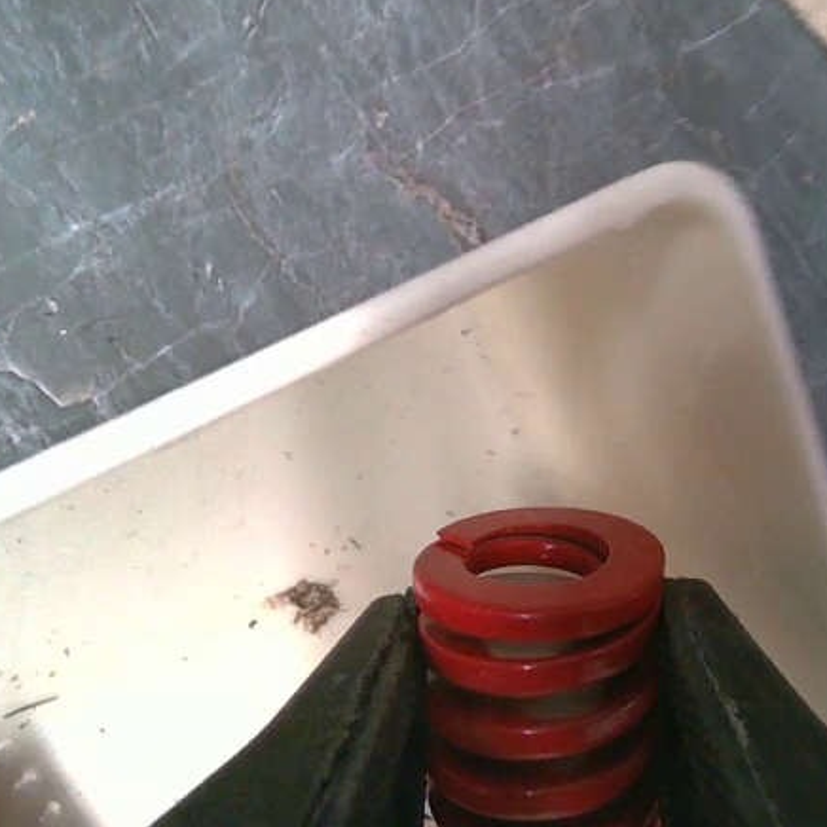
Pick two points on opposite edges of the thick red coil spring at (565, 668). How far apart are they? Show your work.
Physical size ~ 2.4 cm
Edges: (431, 668), (653, 668)
Apparent size = 653 - 431 = 222 px
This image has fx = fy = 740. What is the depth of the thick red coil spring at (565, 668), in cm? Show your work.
Depth = focal length * physical size / apparent size = 740 * 2.4 / 222 = 8.0 cm
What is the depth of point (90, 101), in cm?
10.6
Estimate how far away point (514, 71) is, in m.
0.130
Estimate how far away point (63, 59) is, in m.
0.105
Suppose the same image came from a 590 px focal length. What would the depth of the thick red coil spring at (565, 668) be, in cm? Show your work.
Depth = focal length * physical size / apparent size = 590 * 2.4 / 222 = 6.4 cm
